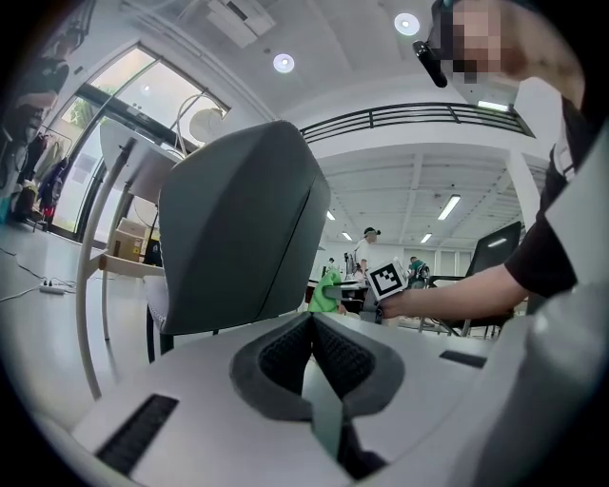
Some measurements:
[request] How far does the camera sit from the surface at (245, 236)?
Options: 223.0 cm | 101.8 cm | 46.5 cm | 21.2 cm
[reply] 21.2 cm
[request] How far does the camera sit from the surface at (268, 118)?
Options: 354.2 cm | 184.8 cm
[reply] 354.2 cm
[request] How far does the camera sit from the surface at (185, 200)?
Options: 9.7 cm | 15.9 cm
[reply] 15.9 cm
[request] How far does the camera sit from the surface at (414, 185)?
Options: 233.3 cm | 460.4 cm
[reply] 233.3 cm
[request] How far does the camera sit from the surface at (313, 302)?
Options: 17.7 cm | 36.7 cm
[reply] 36.7 cm
